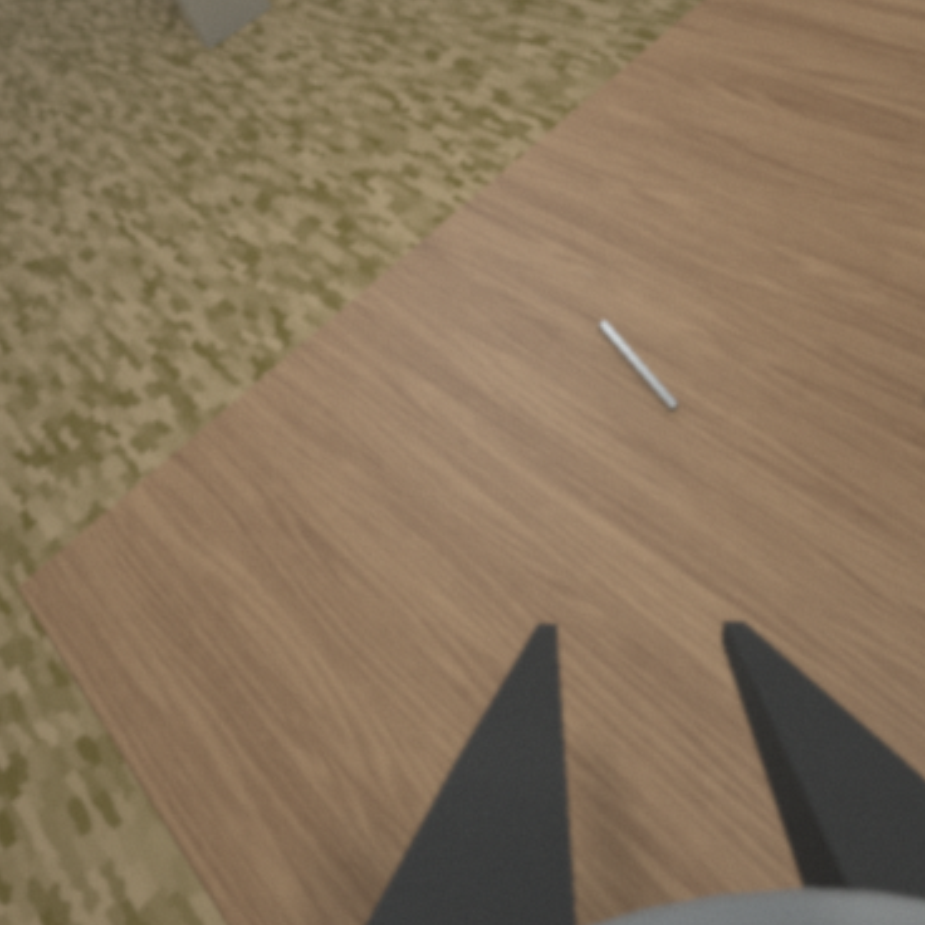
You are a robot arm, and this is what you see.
**Question:** Would you say the driver bit is left or right of the gripper?
**Answer:** right

**Question:** up or down, tool frame, gripper line to the point at (647, 815), how far
Answer in centimeters. Use signs: + is down.
**Answer:** 14.1

**Question:** The point at (883, 295) on the left side of the tool? Return a boolean.
**Answer:** false

**Question:** How far in front of the end effector tip, along its axis, is the driver bit? Answer in centimeters.
**Answer:** 23.4

